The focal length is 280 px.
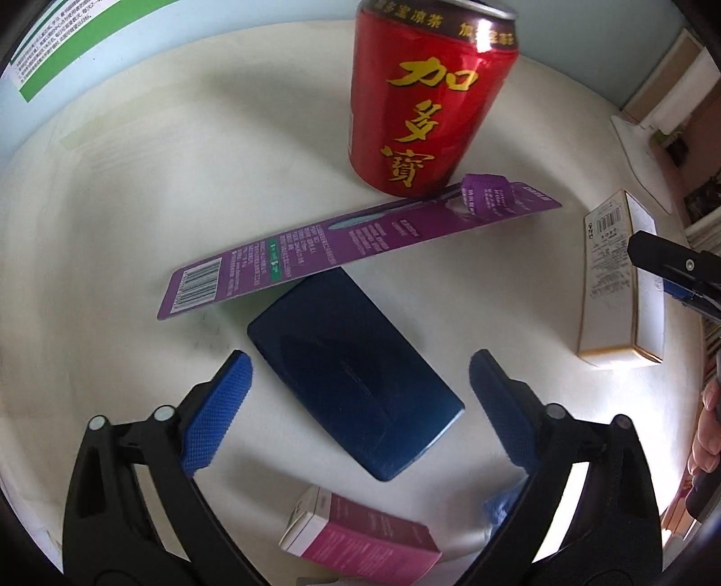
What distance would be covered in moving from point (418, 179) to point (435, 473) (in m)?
0.150

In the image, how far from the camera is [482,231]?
0.152 metres

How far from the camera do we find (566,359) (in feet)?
0.437

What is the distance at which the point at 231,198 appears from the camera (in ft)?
0.490

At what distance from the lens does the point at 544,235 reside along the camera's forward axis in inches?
6.14

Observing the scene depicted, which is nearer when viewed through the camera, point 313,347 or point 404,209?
point 313,347

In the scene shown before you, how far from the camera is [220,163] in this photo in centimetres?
15.7

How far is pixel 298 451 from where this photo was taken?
4.47 inches

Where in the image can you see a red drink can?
(428,95)

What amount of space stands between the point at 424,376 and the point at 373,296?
4.8cm

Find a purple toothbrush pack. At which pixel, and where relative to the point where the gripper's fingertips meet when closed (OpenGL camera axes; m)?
(352,244), offset (-0.004, 0.052, 0.006)

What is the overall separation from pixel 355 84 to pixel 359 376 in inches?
4.85

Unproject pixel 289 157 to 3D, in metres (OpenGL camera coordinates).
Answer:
(-0.045, 0.079, -0.160)

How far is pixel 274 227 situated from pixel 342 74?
15.9 centimetres

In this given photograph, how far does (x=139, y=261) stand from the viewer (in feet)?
0.442

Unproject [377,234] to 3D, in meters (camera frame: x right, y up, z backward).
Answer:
(0.008, 0.022, -0.128)

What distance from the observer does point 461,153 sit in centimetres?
11.9

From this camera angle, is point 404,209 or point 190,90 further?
point 190,90

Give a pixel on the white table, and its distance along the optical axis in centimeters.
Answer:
(135, 189), 14.9 centimeters

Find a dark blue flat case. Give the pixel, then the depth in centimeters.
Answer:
(356, 379), 10.7 centimeters

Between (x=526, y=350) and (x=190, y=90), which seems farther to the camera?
(x=190, y=90)
